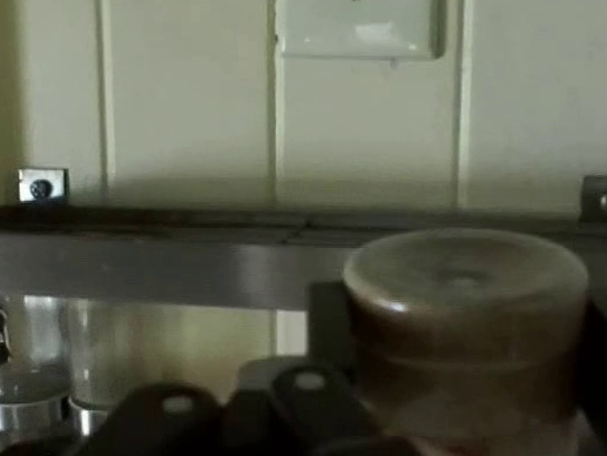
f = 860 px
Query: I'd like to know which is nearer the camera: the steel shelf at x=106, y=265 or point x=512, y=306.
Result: Going with point x=512, y=306.
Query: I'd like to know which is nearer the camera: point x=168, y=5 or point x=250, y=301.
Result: Going with point x=250, y=301.
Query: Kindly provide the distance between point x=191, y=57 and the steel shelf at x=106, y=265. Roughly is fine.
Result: Close to 4 inches.
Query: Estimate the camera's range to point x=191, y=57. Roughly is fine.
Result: About 15 inches from the camera.
